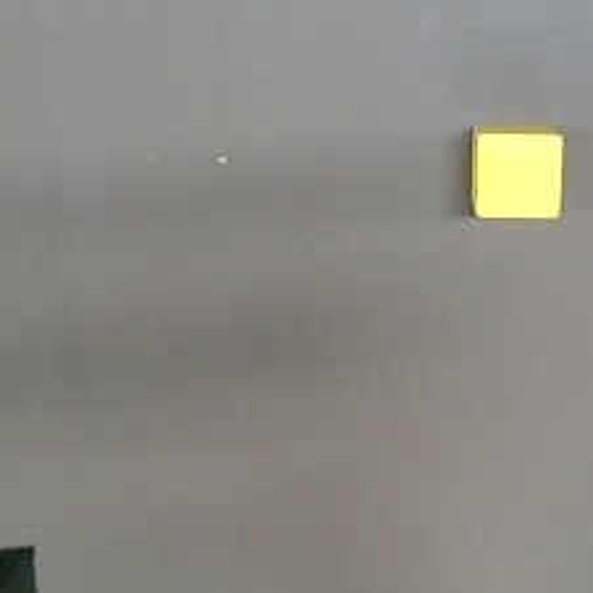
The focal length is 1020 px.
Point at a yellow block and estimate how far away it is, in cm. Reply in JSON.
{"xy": [518, 161], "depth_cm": 59.9}
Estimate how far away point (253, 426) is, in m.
0.674
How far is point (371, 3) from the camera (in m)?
0.623
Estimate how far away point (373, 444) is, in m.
0.675
